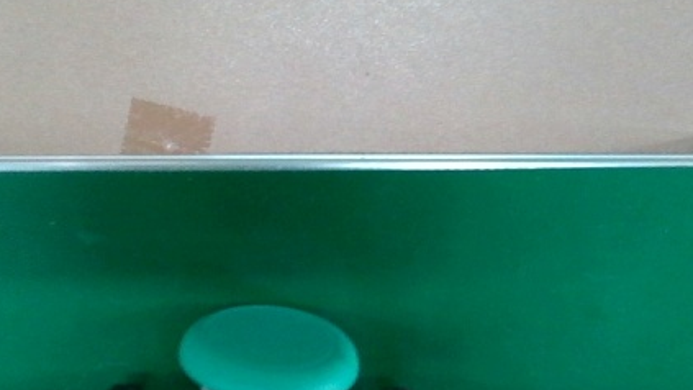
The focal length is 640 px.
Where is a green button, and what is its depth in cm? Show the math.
Position in the image: (261, 358)
Opposite edges: (179, 358), (357, 358)
Size in pixels = 357 - 179 = 178 px
Real size ≈ 3.9 cm
Distance from the camera = focal length * real size / size in pixels = 640 * 3.9 / 178 = 14.0 cm
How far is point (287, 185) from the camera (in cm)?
14.9
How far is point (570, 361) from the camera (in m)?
0.154
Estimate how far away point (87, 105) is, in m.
0.216
